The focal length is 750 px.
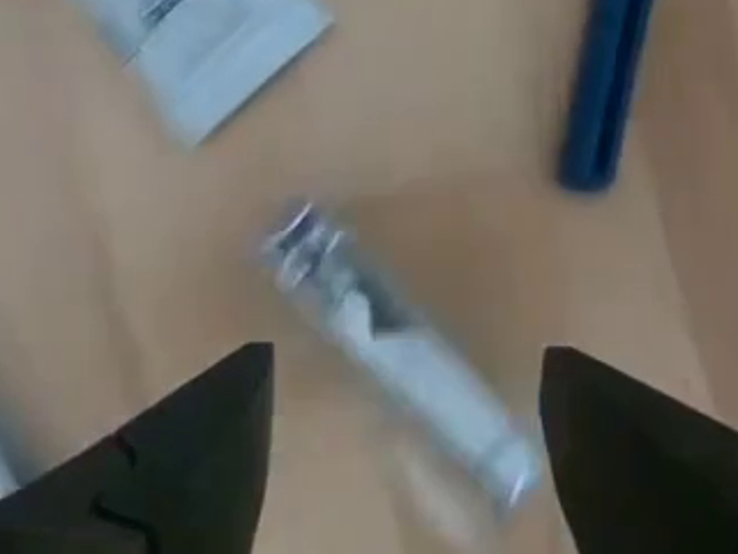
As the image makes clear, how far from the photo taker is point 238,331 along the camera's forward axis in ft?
0.513

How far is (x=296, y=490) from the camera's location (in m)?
0.162

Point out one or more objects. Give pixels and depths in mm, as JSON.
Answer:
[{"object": "small silvery tube", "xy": [393, 354], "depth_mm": 156}]

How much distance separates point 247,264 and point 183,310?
0.016 metres

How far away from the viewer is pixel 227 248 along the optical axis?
15.4 centimetres

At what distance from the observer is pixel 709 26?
15.6 cm

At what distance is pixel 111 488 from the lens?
0.065 m

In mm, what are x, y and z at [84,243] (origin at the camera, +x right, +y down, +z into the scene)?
(-58, -7, 151)

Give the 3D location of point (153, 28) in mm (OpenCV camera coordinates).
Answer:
(-40, -46, 138)

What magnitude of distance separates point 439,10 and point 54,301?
3.87 inches

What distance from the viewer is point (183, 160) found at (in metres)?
0.150

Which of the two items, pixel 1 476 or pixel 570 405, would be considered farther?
pixel 1 476

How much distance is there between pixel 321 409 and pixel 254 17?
81 millimetres

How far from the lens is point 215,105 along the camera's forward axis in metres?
0.148

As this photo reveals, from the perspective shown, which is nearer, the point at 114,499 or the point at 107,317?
the point at 114,499

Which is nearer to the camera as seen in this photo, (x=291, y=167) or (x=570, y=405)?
(x=570, y=405)

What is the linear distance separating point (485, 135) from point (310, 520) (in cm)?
9.0

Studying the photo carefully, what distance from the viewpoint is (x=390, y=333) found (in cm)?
15.6
